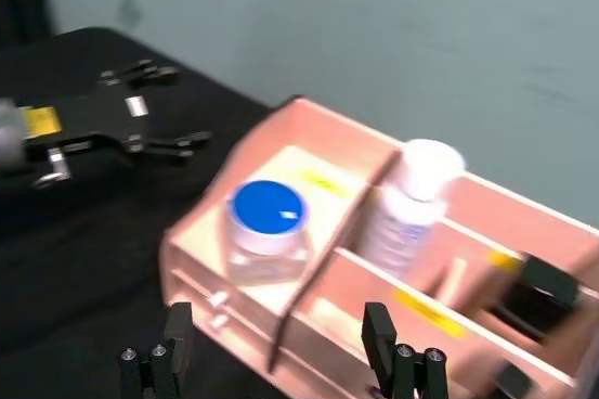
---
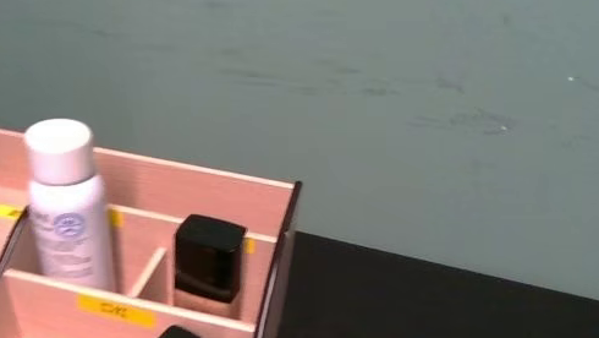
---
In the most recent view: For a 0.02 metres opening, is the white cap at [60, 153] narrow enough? no
